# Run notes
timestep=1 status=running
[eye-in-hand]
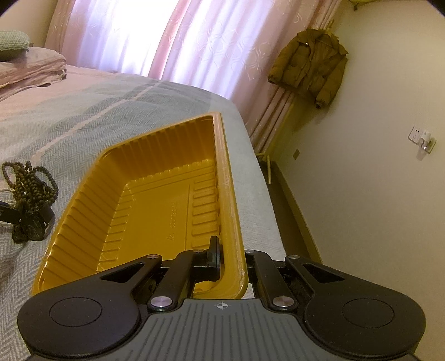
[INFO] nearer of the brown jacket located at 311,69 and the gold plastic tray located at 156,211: The gold plastic tray.
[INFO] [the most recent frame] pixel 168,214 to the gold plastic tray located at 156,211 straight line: 1.9 centimeters.
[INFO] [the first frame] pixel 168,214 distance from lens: 22.3 centimeters.
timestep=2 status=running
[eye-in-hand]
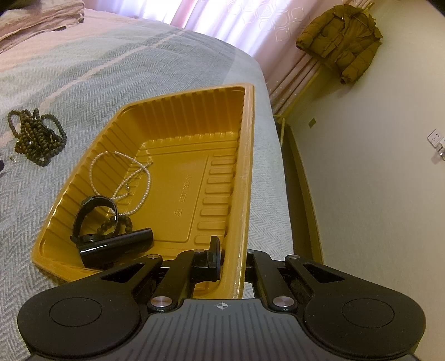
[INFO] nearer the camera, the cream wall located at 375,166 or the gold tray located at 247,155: The gold tray.
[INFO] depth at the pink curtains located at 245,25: 126.1 centimeters.
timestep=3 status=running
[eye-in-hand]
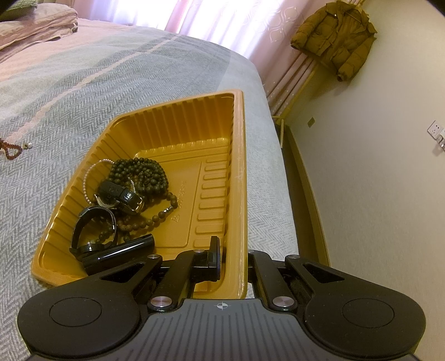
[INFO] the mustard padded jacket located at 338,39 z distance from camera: 107.5 centimeters.
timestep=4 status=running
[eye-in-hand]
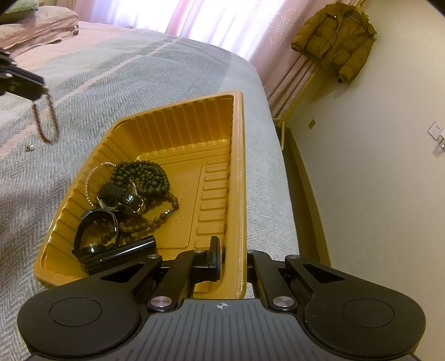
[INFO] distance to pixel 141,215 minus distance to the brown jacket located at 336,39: -86.6 centimeters.
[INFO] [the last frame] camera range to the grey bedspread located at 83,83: 38.0 centimeters.
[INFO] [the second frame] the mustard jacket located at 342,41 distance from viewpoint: 107.4 centimeters.
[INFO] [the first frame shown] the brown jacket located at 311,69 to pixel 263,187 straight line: 145.8 centimeters.
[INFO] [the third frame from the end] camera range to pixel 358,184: 107.0 centimeters.
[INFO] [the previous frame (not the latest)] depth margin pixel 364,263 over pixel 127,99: 48.8 centimeters.
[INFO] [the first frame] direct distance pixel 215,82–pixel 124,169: 163.2 centimeters.
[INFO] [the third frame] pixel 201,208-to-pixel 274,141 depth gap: 29.6 centimeters.
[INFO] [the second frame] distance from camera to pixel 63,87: 31.0 centimeters.
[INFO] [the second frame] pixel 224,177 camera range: 23.1 centimeters.
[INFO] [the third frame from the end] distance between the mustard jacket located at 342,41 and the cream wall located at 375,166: 101.3 centimeters.
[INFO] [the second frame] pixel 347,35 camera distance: 102.7 centimeters.
